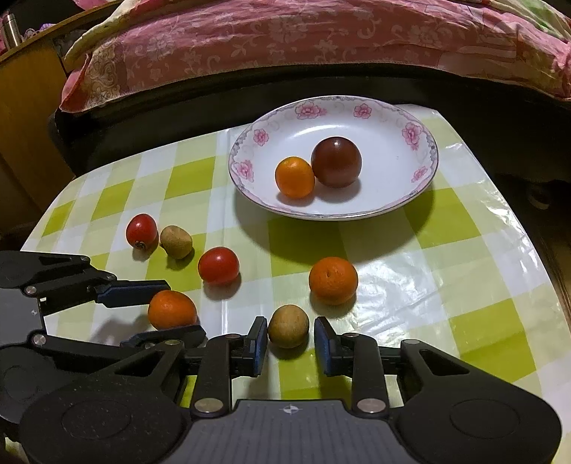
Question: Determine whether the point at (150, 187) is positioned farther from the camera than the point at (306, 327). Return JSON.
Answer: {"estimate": true}

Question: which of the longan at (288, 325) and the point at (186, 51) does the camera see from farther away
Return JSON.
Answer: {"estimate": "point at (186, 51)"}

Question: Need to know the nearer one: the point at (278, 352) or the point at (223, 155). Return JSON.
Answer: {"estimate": "point at (278, 352)"}

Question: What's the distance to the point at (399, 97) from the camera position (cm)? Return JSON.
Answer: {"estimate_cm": 30.1}

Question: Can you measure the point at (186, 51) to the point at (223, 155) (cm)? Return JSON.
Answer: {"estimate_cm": 15.2}

